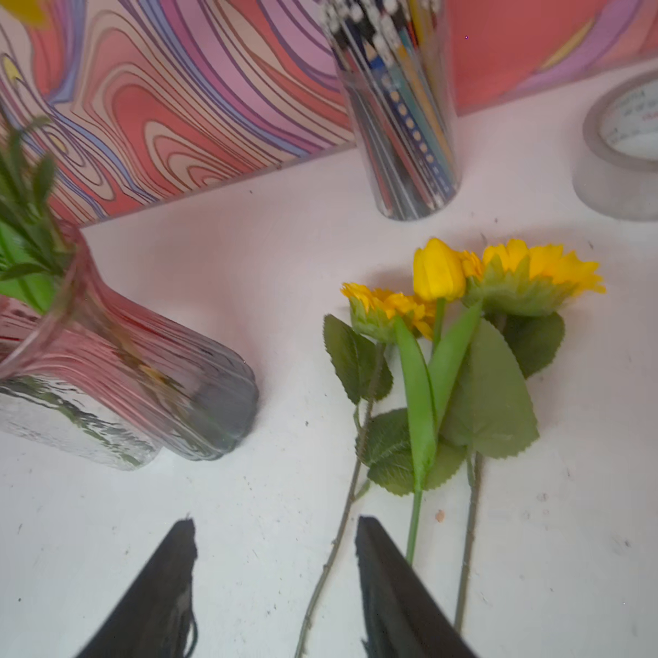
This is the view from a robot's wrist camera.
(1) If a reach ended at the small sunflower located at (523,279) instead of the stem located at (381,346), which way must the arm go to fix it, left or right?
Solution: Left.
(2) Suppose the image were accidentally flipped horizontally. Would the small sunflower located at (523,279) then show up to the left or right of the stem located at (381,346)?
Solution: Left.
